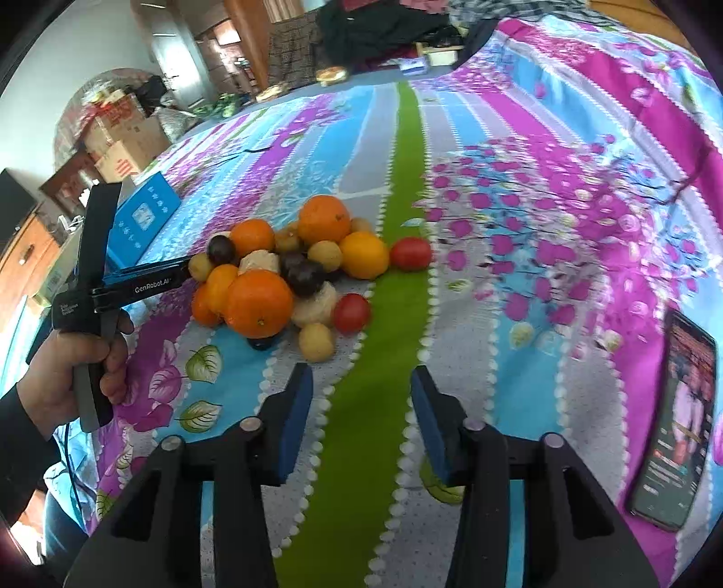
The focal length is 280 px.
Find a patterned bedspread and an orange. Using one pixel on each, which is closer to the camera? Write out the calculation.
Patterned bedspread: at (541, 164), depth ~ 25.7 cm
Orange: at (325, 219), depth ~ 19.7 cm
Comparison: 19.7 < 25.7
Closer to the camera: orange
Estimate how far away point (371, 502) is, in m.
0.12
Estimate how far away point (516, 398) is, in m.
0.13
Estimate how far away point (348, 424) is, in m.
0.14
